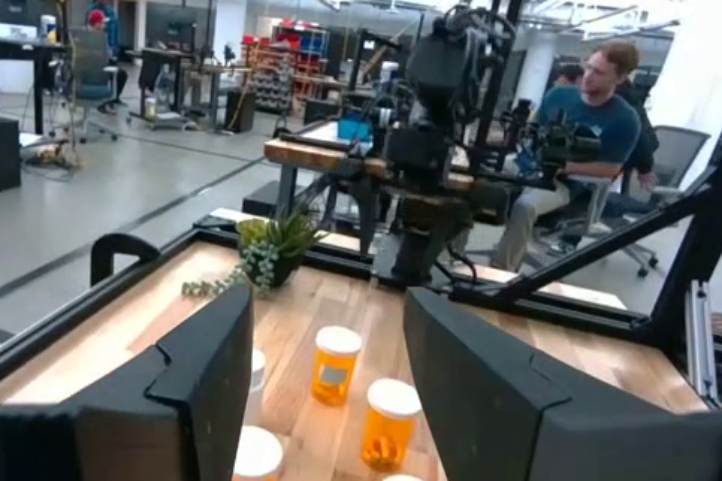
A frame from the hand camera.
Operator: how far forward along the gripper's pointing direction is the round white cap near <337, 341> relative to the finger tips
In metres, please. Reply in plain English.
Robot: The approach-axis offset between the TCP and the round white cap near <337, 341> is 0.329 m.
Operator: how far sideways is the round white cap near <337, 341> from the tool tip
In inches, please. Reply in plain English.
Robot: For the fingers to line up with the round white cap near <337, 341>, the hand should shift 1.4 in to the right.
